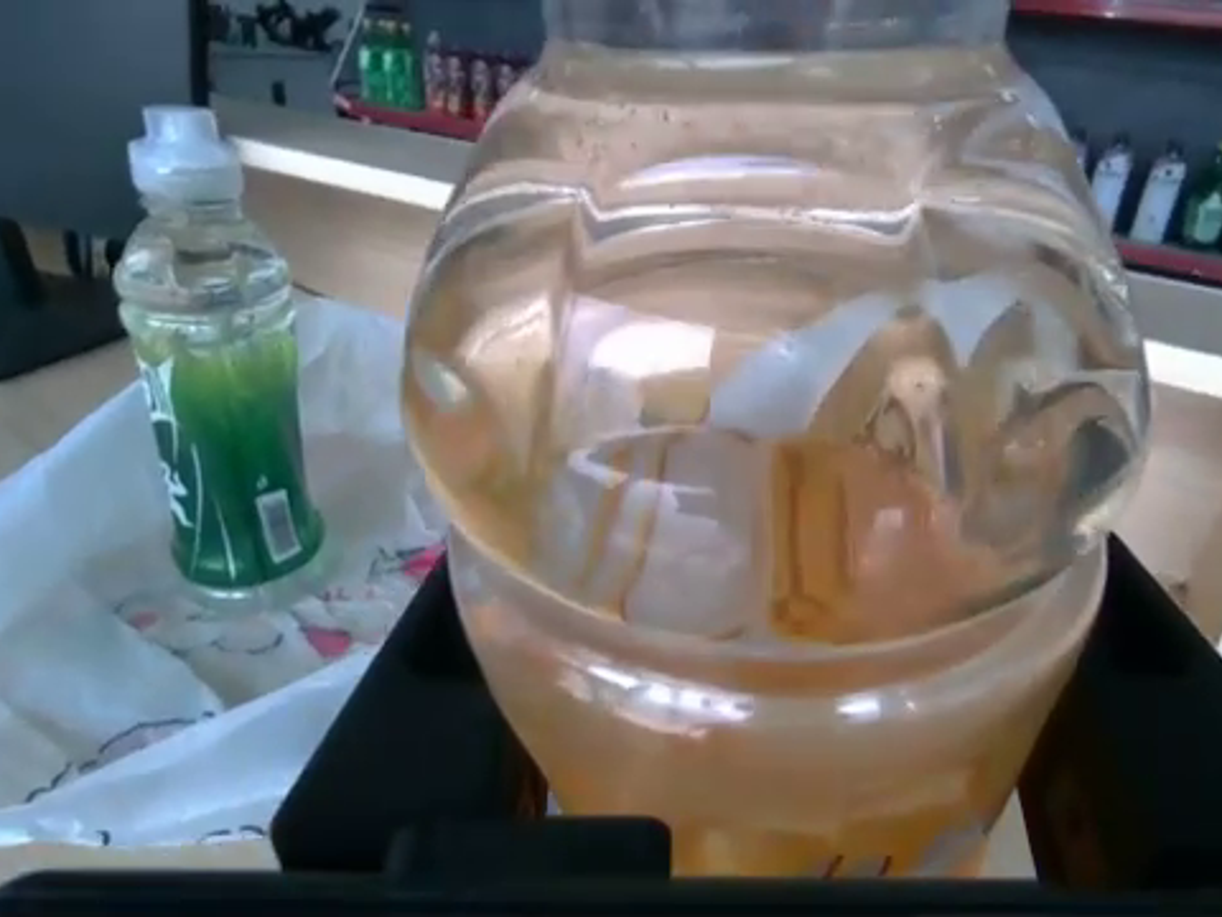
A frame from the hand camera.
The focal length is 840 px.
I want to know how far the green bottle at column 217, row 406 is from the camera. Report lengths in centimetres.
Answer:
~36.6 centimetres
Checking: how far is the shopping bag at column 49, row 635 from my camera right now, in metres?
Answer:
~0.375 metres
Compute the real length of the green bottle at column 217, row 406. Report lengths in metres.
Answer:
~0.216 metres
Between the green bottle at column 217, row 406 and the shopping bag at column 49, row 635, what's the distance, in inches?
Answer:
~5.2 inches
